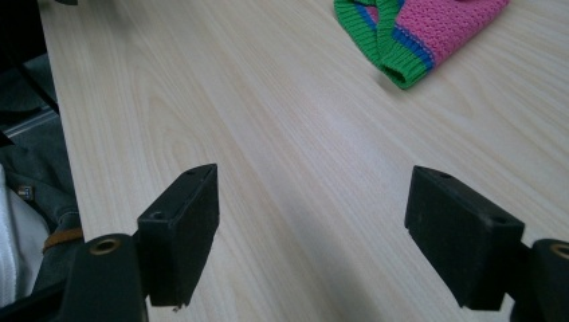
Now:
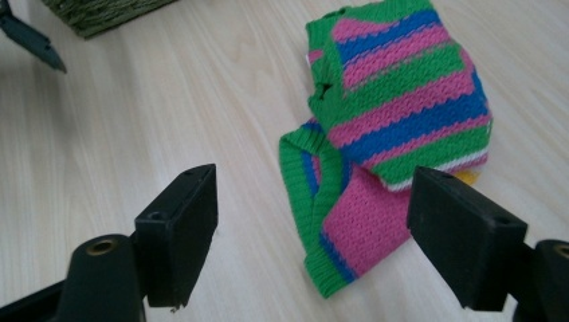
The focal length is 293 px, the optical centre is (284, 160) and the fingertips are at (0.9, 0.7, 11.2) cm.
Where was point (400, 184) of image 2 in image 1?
out of view
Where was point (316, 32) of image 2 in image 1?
out of view
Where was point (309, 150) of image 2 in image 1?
[362, 1]
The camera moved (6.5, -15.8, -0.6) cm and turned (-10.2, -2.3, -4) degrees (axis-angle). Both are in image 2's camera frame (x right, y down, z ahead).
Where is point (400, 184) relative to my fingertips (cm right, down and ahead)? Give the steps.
In image 1: out of view, so can't triangulate
Depth by eye ≈ 16.7 cm
Right of the camera = (x − centre x) × depth ÷ focal length = (400 − 284) × 16.7 ÷ 293 = 6.6 cm
Down from the camera = (y − centre y) × depth ÷ focal length = (184 − 160) × 16.7 ÷ 293 = 1.4 cm
Offset = (right, down, depth) − fingertips = (6.6, 1.4, 16.7) − (0.9, 0.7, 11.2) = (5.7, 0.7, 5.5) cm
Is that point where the fingertips would close? no
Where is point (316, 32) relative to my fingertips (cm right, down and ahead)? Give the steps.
In image 1: out of view, so can't triangulate
Depth by eye ≈ 22.0 cm
Right of the camera = (x − centre x) × depth ÷ focal length = (316 − 284) × 22.0 ÷ 293 = 2.4 cm
Down from the camera = (y − centre y) × depth ÷ focal length = (32 − 160) × 22.0 ÷ 293 = -9.6 cm
Offset = (right, down, depth) − fingertips = (2.4, -9.6, 22.0) − (0.9, 0.7, 11.2) = (1.5, -10.3, 10.8) cm
Is that point where the fingertips would close? no
